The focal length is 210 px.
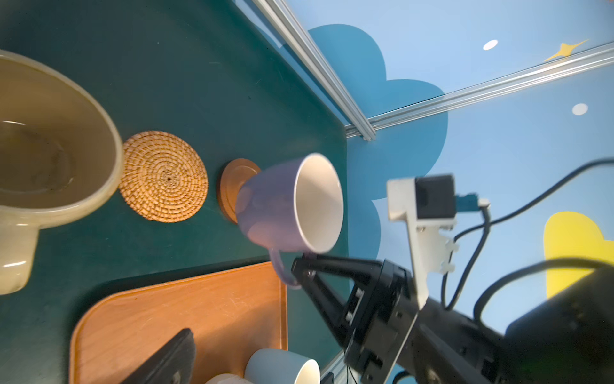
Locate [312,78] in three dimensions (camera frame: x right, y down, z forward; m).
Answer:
(0.024, -0.310, 0.540)

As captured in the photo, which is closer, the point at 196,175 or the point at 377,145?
the point at 196,175

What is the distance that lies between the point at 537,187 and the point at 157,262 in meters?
0.836

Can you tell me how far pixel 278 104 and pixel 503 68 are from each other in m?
0.582

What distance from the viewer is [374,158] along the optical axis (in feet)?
2.468

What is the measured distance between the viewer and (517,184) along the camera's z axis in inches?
22.41

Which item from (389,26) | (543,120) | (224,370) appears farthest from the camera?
(543,120)

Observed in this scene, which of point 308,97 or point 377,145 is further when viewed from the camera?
point 377,145

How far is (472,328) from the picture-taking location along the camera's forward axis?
0.490ft

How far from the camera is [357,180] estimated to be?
0.775 m

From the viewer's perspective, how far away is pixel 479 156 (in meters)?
0.612

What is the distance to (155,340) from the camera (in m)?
0.249

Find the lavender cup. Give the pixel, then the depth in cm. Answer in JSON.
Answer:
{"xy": [272, 205], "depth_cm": 18.4}

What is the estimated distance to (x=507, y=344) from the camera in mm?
135

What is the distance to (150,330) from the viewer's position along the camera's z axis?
0.802ft

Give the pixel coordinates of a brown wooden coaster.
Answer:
(232,186)

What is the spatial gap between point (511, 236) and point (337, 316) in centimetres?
65.2

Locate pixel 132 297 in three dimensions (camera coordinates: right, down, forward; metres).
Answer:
(-0.185, 0.087, 0.232)

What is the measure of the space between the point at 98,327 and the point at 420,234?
30.1cm
